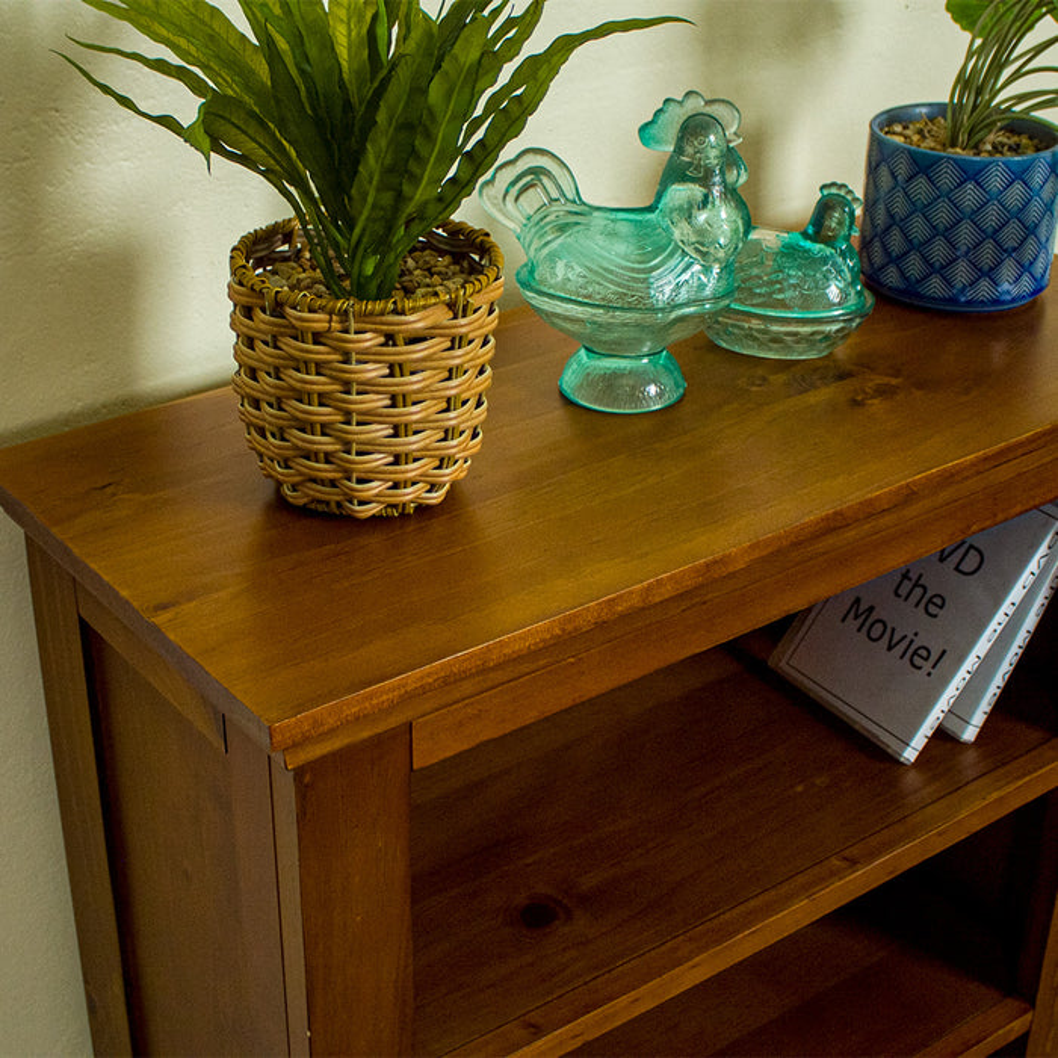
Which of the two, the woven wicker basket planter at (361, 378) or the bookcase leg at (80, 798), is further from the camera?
The bookcase leg

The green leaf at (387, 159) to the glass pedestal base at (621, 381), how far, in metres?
0.28 metres

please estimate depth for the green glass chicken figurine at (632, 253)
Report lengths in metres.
1.39 metres

